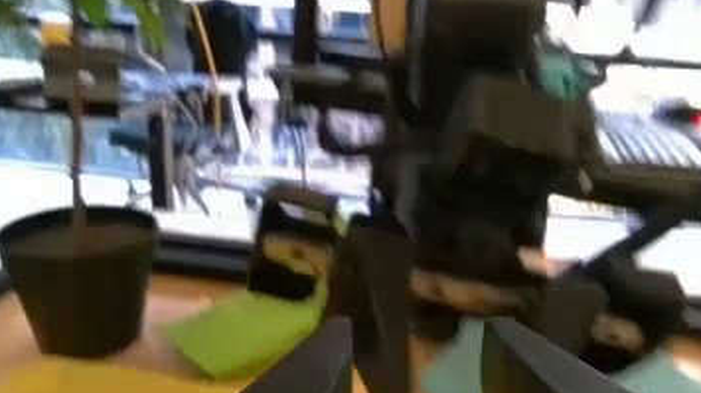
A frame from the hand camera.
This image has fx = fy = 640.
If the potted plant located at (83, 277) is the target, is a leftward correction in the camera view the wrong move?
no
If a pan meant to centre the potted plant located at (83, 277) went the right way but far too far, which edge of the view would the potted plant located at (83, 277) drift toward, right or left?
right
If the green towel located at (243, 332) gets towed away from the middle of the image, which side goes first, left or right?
left
